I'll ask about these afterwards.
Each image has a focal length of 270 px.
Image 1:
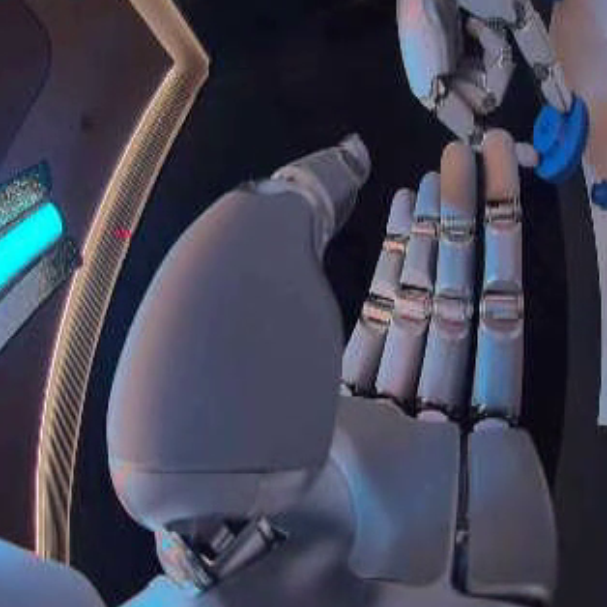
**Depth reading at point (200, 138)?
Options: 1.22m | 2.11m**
1.22m

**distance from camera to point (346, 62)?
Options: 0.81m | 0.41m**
0.81m

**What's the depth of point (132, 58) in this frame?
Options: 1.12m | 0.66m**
1.12m

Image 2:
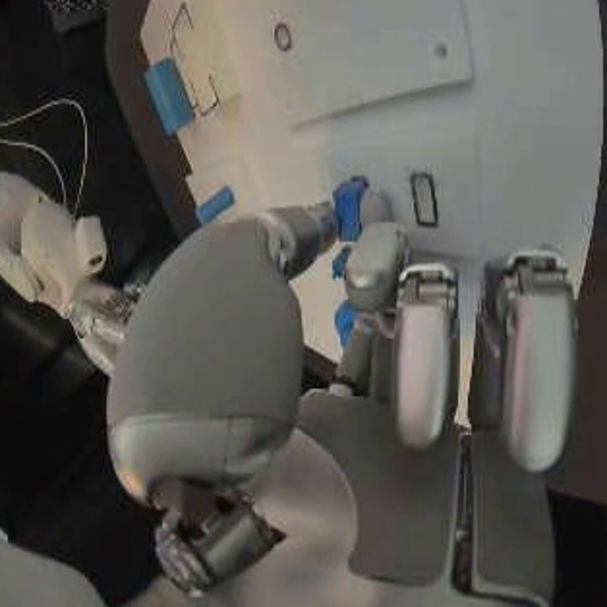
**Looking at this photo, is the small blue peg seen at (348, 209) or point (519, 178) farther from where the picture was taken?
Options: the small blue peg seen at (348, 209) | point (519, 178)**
the small blue peg seen at (348, 209)

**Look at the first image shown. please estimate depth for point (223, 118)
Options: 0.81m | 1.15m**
1.15m

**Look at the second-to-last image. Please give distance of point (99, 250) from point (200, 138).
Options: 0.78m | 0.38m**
0.78m

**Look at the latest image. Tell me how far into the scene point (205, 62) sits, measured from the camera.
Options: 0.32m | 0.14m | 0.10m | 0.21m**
0.14m

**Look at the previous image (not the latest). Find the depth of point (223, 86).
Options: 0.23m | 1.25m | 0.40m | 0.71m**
1.25m

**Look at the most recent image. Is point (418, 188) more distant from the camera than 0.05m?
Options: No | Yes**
Yes

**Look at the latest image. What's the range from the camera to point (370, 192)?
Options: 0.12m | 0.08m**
0.12m

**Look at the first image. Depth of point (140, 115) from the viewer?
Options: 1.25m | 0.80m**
1.25m

